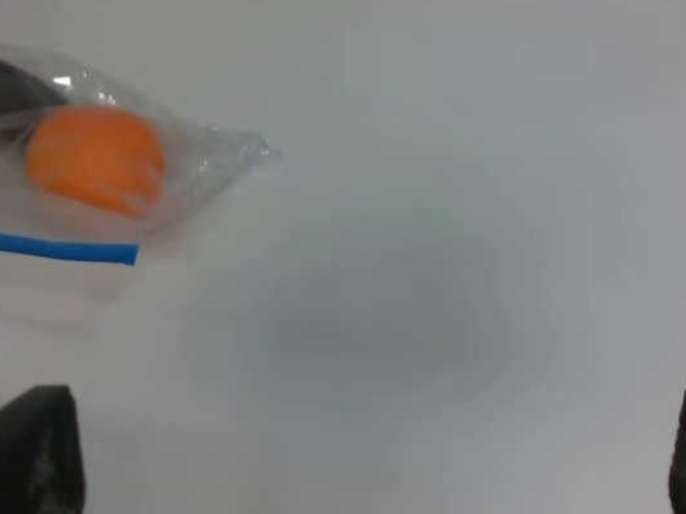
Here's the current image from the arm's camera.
**Question:** Say which is nearer to the lens: pixel (426, 41) or pixel (92, 354).
**Answer:** Pixel (92, 354) is closer.

**Question:** Give me the depth of pixel (117, 119). A rough figure will do.
**Answer:** 463 mm.

**Question:** What's the range from the camera to pixel (197, 164)? A rough figure will do.
**Answer:** Around 513 mm.

**Question:** Say the depth of pixel (229, 333). A rough figure will do.
**Answer:** Approximately 441 mm.

